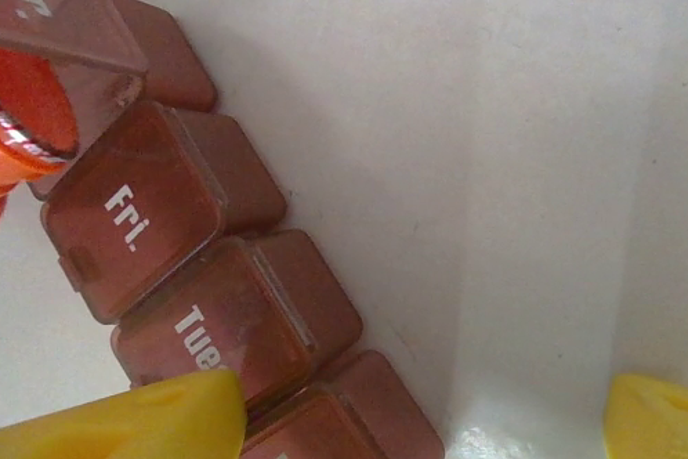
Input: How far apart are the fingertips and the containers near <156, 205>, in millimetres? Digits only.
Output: 57
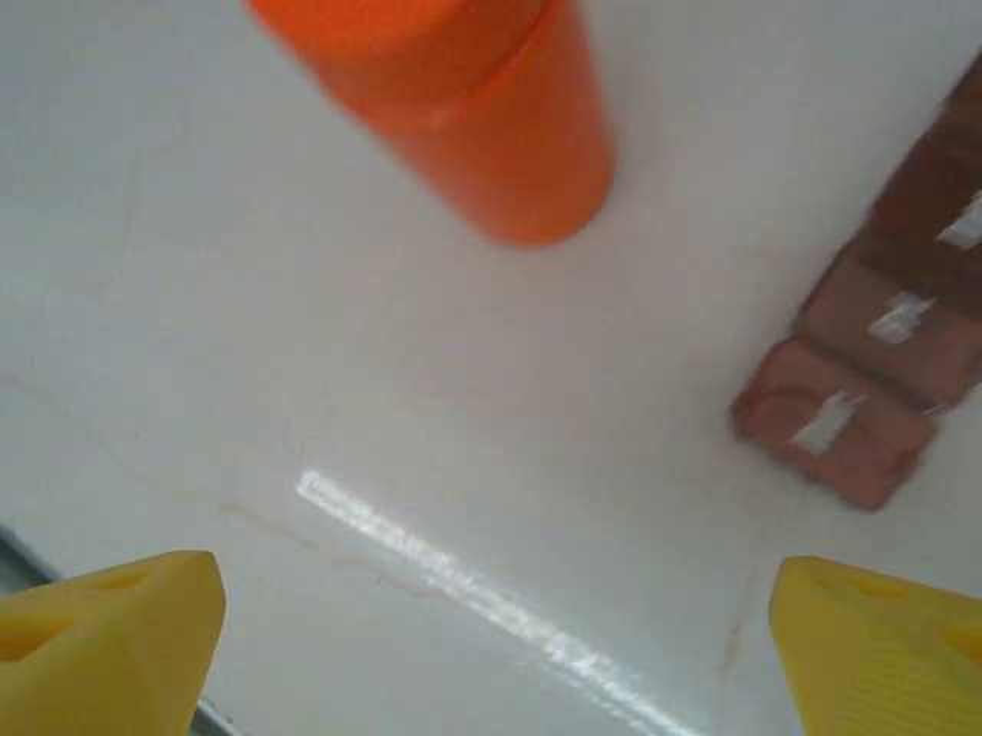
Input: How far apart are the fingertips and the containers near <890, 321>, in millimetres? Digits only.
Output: 111
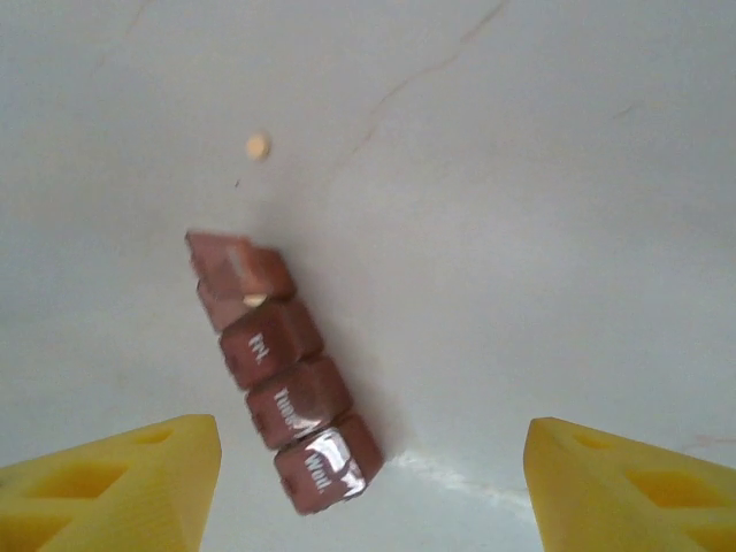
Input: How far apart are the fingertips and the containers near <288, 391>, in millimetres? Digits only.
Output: 97
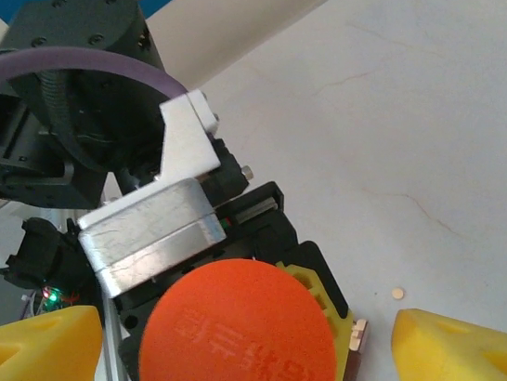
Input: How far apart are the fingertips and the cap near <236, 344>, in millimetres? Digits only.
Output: 11
